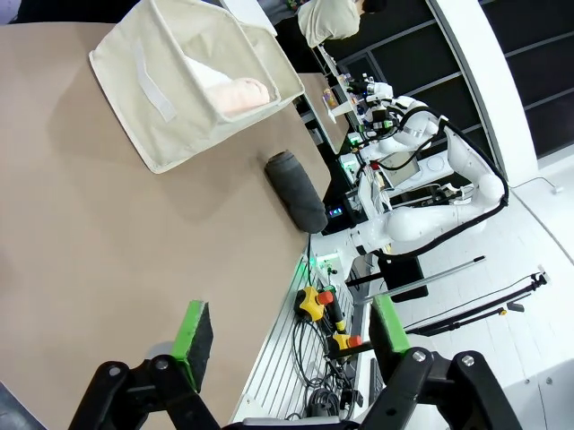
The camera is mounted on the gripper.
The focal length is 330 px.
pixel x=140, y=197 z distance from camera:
0.386 m
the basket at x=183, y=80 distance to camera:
0.349 m
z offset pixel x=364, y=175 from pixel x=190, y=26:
1.977 m
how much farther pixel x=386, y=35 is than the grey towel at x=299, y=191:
3.112 m
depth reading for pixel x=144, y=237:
0.370 m
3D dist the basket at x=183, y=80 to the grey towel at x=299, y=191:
0.420 m
